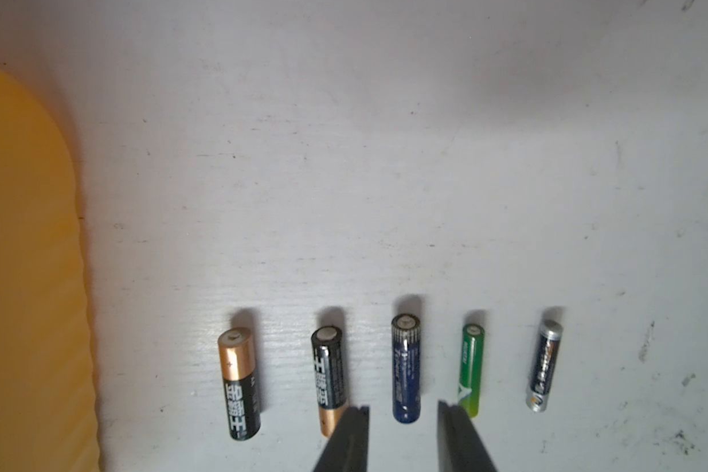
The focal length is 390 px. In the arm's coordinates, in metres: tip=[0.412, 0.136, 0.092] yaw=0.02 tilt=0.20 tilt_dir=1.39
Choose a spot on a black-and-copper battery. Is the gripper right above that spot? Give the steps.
Black-and-copper battery: at (235, 341)
Going straight down, the gripper lands at: (392, 277)
Offset right in the image ≈ -0.068 m
Offset up in the image ≈ -0.023 m
Image right, in the arm's axes = (cos(yaw), sin(yaw)) = (cos(0.02), sin(0.02)) = (1.000, 0.020)
Image up, in the arm's axes = (-sin(yaw), cos(yaw)) = (-0.020, 1.000)
Move = offset right * image right + offset up * image up = -0.068 * (1.000, 0.020) + (-0.023) * (-0.020, 1.000) = (-0.068, -0.024) m
Goal = tip + move = (0.412, 0.136) + (-0.068, -0.024) = (0.344, 0.112) m
Distance to move = sqrt((-0.068)^2 + (-0.024)^2) = 0.072 m
Lined up (within 0.02 m)? 0.072 >= 0.02, so no
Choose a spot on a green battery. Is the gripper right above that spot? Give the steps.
Green battery: at (473, 331)
Going straight down, the gripper lands at: (392, 277)
Offset right in the image ≈ 0.036 m
Offset up in the image ≈ -0.022 m
Image right, in the arm's axes = (cos(yaw), sin(yaw)) = (cos(0.02), sin(0.02)) = (1.000, 0.020)
Image up, in the arm's axes = (-sin(yaw), cos(yaw)) = (-0.020, 1.000)
Move = offset right * image right + offset up * image up = 0.036 * (1.000, 0.020) + (-0.022) * (-0.020, 1.000) = (0.036, -0.021) m
Goal = tip + move = (0.412, 0.136) + (0.036, -0.021) = (0.448, 0.115) m
Distance to move = sqrt(0.036^2 + (-0.021)^2) = 0.042 m
Lined up (within 0.02 m)? 0.042 >= 0.02, so no
